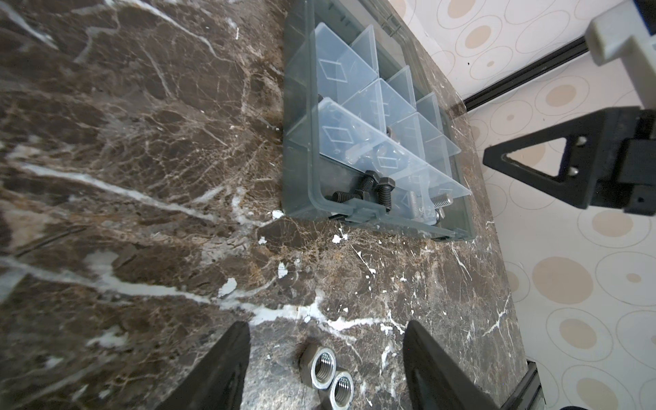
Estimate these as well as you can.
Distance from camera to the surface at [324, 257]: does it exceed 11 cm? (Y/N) Y.
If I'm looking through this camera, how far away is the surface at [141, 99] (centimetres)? Roughly 13.4 cm.
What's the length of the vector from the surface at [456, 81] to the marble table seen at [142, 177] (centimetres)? It comes to 85.9 cm.
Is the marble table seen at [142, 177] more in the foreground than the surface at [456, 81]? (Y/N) Y.
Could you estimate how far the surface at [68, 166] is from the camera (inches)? About 4.2 in.
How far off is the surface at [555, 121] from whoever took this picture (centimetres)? I'd say 62.8 cm.
